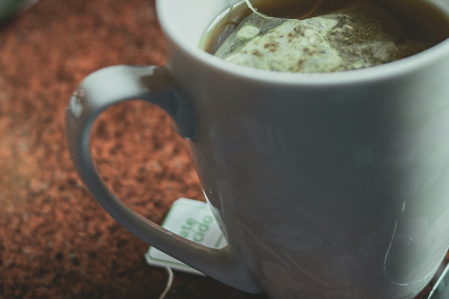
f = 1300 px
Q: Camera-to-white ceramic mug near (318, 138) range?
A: 349 mm.
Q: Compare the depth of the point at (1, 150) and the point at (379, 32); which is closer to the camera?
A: The point at (379, 32).
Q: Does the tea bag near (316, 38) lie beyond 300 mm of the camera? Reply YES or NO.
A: YES.
